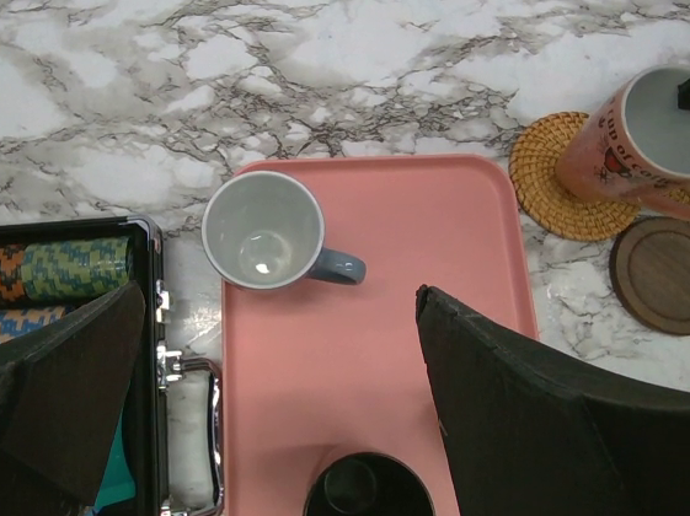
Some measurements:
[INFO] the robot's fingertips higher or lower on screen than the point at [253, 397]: Higher.
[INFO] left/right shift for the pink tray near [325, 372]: 2.4 cm to the right.
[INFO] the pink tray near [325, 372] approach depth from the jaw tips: 6.1 cm.
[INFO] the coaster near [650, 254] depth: 36.0 cm.
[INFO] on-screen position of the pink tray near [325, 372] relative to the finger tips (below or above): Below.
